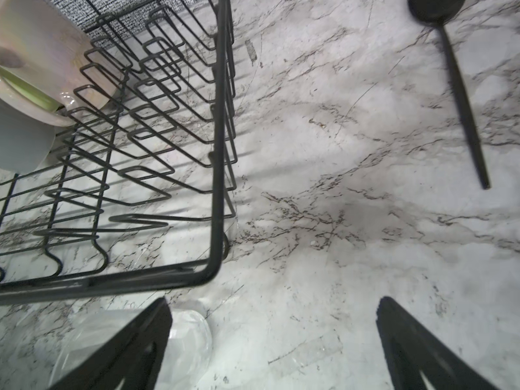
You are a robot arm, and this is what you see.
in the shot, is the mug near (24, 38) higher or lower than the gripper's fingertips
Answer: The mug near (24, 38) is higher in the shot.
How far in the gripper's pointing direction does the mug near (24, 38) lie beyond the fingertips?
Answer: Around 0.185 m to go.
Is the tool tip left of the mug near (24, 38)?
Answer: no
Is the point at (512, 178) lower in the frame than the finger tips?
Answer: No.
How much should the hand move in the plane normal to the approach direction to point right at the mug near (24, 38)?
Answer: It's 0.244 m to the left and 0.116 m up in the gripper's frame.
